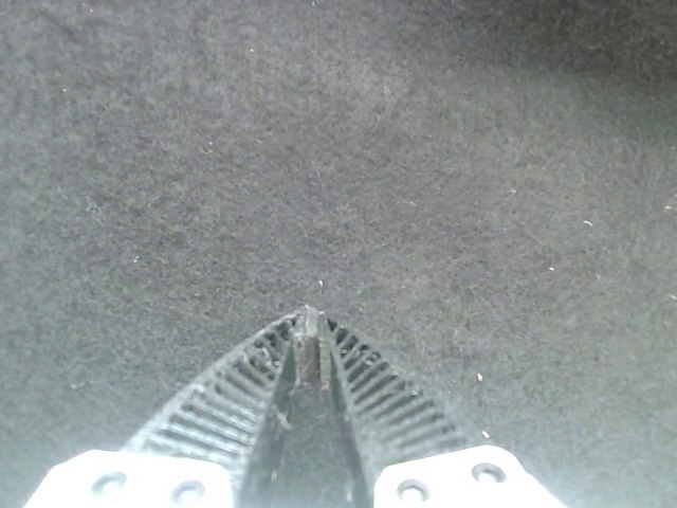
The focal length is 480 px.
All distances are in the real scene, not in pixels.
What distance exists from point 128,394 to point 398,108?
131 millimetres

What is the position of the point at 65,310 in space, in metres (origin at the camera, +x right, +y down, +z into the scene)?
(-0.092, 0.022, 0.166)

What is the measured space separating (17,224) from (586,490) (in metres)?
0.205

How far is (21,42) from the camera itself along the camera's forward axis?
0.183m

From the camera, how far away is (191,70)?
0.175m

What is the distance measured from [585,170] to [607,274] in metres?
0.034

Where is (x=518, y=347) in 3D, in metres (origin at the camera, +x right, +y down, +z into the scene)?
(0.057, 0.031, 0.149)

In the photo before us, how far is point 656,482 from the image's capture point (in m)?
0.139

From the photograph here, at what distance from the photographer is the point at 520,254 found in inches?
6.04

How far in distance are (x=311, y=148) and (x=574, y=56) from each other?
0.307 feet

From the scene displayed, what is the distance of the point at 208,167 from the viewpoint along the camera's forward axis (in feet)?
0.554

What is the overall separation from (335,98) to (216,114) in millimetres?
43

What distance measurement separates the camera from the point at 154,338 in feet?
0.530

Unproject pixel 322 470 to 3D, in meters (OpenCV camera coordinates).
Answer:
(-0.004, 0.067, 0.144)

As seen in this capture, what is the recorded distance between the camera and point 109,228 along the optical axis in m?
0.169

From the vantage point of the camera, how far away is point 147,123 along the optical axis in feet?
0.569

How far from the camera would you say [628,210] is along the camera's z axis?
0.502 ft

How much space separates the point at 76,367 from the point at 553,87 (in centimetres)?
18.5
